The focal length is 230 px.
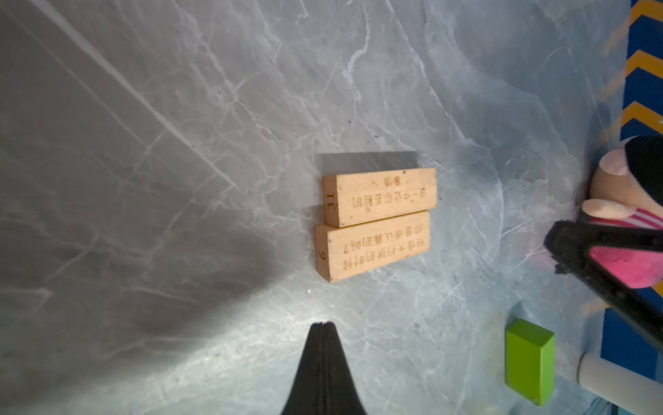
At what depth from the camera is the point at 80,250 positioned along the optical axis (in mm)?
82

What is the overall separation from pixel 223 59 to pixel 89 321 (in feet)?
0.353

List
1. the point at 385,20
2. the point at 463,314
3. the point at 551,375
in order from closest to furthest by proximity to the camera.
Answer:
the point at 385,20 < the point at 463,314 < the point at 551,375

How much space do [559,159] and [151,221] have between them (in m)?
0.393

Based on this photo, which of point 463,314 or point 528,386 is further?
point 528,386

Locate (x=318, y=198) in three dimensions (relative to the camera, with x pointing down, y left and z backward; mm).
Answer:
(-3, 3, -125)

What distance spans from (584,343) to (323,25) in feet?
1.837

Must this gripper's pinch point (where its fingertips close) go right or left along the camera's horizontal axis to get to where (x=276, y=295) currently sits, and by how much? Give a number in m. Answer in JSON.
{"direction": "left", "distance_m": 0.023}

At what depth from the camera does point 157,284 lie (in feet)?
0.307

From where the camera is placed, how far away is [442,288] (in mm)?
182

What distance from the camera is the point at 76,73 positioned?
0.258 feet

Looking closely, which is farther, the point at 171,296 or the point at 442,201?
the point at 442,201

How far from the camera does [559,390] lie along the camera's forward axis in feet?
1.073

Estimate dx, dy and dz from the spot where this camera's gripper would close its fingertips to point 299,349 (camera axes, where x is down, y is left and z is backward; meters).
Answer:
(0.023, 0.012, -0.032)

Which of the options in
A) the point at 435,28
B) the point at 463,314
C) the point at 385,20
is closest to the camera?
the point at 385,20

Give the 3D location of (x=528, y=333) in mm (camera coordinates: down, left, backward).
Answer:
(119, -202, -227)

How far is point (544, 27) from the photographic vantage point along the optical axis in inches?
9.20

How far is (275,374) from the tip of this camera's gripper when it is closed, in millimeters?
48

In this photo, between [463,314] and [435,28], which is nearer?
[435,28]

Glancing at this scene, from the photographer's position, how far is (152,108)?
0.292 ft

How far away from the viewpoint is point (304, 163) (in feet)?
0.393

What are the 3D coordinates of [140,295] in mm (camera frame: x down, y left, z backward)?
(34, 72, -91)

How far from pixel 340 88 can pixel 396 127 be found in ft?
0.147

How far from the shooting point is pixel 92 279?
84 millimetres

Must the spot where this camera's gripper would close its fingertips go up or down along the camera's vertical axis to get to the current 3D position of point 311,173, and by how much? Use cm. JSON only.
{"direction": "up", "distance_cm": 6.6}

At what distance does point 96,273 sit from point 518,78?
32.3 centimetres

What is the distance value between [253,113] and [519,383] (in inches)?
13.12
